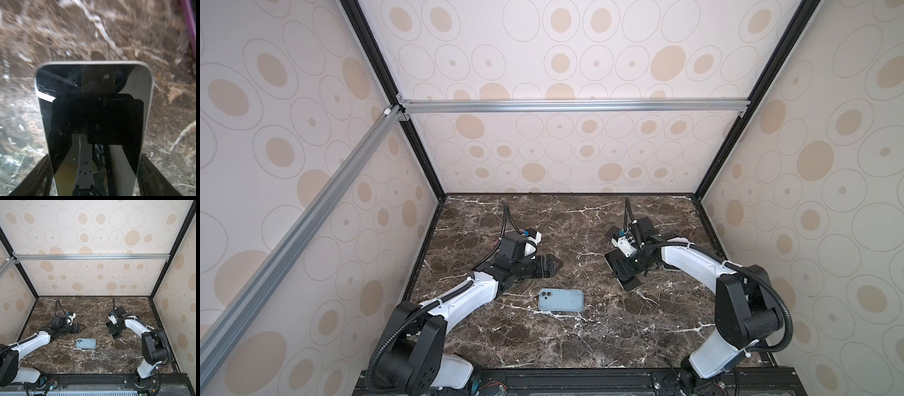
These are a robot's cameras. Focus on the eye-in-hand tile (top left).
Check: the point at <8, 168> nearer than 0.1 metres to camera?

no

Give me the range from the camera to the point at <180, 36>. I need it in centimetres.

The depth is 10.2 centimetres.

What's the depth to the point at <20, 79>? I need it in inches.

Looks like 4.9 inches.

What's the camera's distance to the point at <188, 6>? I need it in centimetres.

9.0 centimetres or so.

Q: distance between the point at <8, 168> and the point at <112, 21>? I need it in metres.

About 0.219 metres, straight-line.

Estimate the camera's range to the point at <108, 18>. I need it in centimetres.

10.4 centimetres or so.

